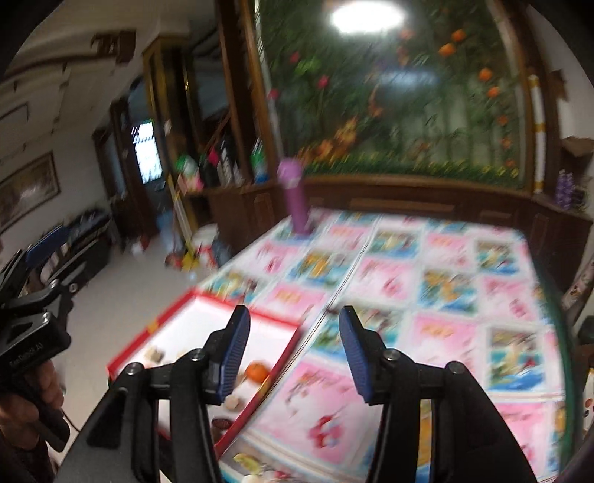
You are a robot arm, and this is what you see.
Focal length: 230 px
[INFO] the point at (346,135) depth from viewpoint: 1250 millimeters.
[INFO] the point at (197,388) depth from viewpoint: 58 millimeters.
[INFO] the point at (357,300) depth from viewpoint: 405 millimeters.
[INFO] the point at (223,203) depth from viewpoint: 1720 millimeters.
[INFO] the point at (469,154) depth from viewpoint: 973 millimeters.
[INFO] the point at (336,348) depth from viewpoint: 322 millimeters.
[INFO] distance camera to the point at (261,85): 1273 millimeters.
